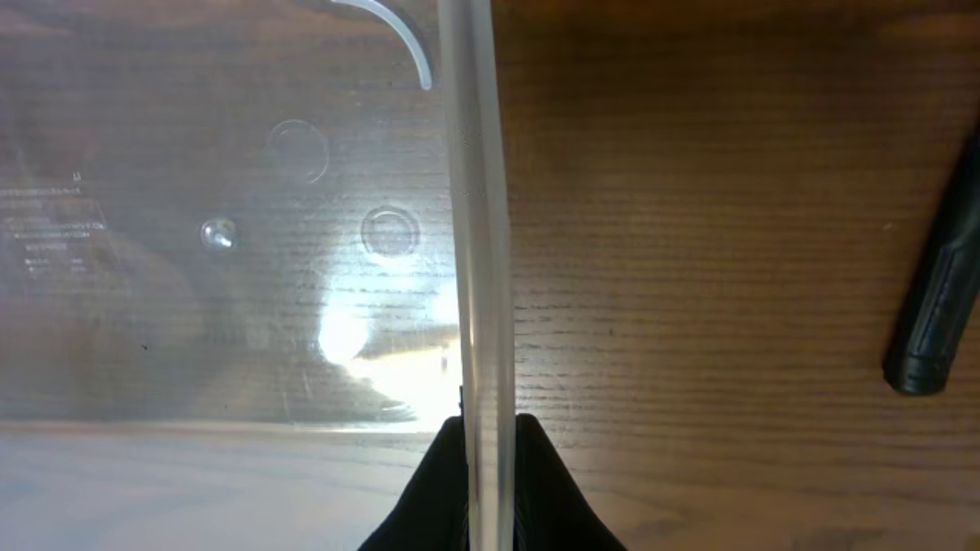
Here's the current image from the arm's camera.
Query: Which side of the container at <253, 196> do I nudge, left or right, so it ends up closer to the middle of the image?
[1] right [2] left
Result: 2
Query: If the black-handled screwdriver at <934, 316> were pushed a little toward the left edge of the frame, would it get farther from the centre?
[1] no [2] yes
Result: 1
